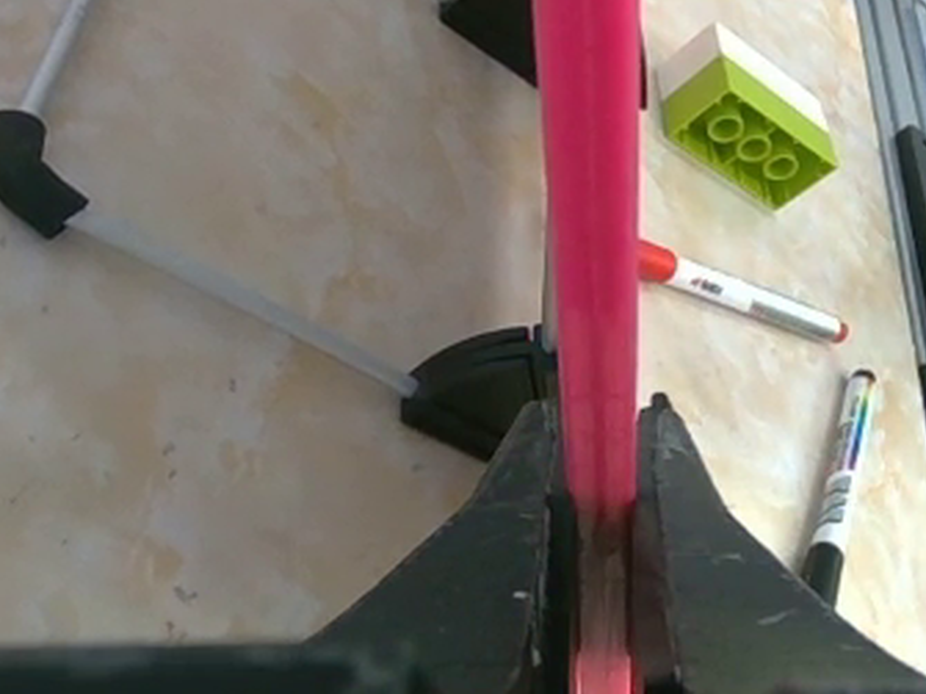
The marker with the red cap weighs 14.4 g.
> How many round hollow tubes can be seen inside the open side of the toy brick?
There are three round tubes inside it.
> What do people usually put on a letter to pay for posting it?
A postage stamp
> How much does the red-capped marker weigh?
The red-capped marker weighs 14.4 g.
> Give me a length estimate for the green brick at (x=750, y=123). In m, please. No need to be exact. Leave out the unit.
0.08
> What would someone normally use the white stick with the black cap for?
Writing or drawing
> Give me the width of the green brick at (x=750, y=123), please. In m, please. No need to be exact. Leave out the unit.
0.04
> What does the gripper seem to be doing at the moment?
Holding a long pink object
